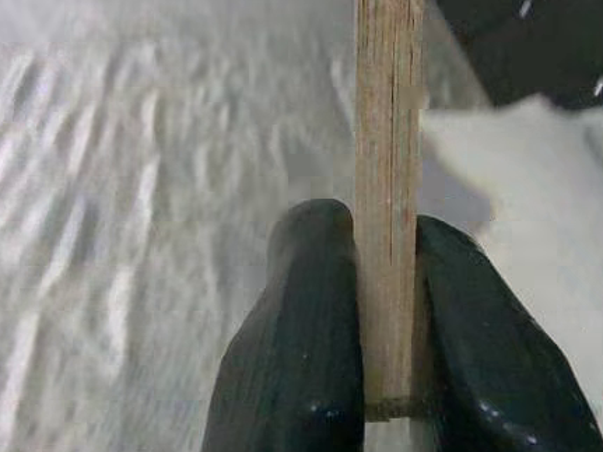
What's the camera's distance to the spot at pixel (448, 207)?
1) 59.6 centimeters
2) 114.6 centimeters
1) 59.6 centimeters
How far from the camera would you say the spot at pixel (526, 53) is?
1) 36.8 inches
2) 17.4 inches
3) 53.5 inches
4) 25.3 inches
1) 36.8 inches
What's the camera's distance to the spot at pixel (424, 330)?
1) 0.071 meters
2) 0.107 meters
1) 0.071 meters
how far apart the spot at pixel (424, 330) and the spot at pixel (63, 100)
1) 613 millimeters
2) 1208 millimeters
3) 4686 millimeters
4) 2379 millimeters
1) 613 millimeters
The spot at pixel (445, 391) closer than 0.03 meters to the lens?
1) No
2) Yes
1) No
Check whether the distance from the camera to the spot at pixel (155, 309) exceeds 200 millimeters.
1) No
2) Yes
2) Yes
